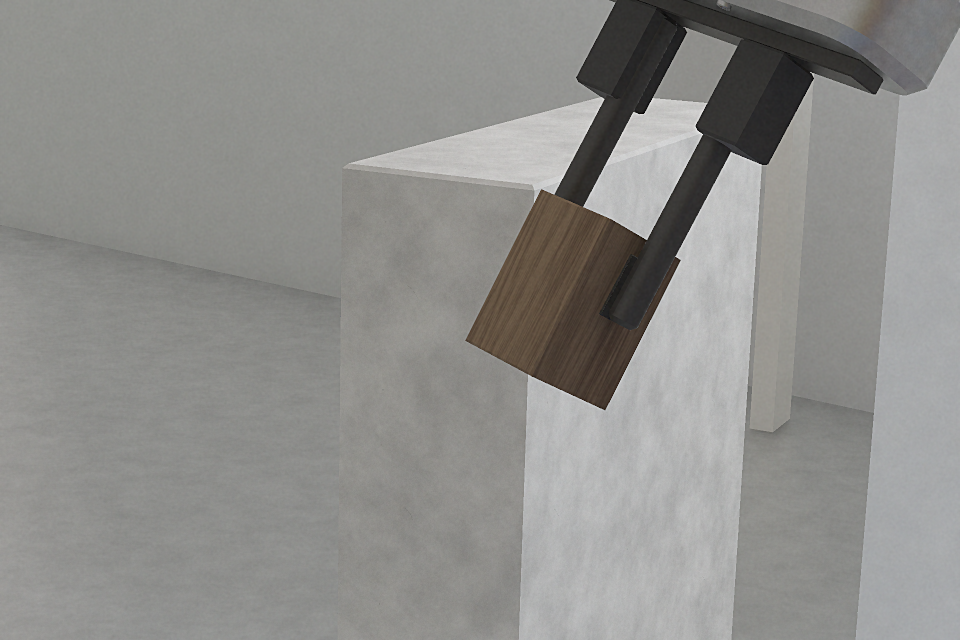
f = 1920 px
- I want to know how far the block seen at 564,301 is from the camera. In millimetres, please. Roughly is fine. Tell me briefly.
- 624 mm.
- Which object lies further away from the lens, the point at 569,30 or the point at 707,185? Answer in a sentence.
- The point at 569,30 is the farther one.
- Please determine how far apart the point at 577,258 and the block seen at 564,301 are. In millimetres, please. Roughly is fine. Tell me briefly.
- Close to 15 mm.
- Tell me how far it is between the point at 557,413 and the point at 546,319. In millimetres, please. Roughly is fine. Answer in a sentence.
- They're about 1088 mm apart.
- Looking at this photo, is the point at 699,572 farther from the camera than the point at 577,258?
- yes
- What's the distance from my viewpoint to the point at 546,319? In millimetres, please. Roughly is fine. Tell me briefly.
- 627 mm.
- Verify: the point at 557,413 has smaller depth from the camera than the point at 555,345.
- no
